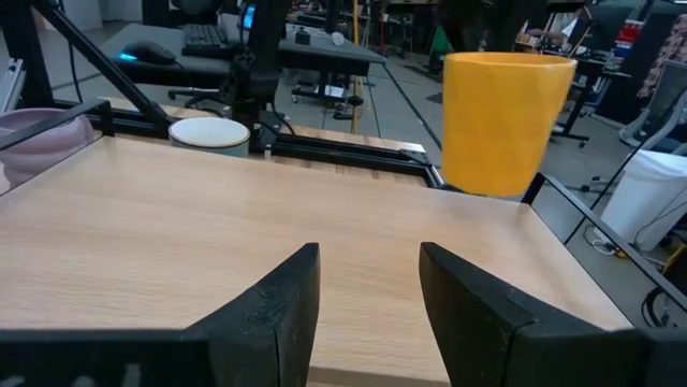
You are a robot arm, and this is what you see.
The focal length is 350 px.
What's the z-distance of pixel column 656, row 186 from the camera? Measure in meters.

2.07 meters or so.

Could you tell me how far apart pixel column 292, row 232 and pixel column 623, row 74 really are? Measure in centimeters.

About 465 centimeters, straight-line.

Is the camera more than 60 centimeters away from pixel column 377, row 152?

yes

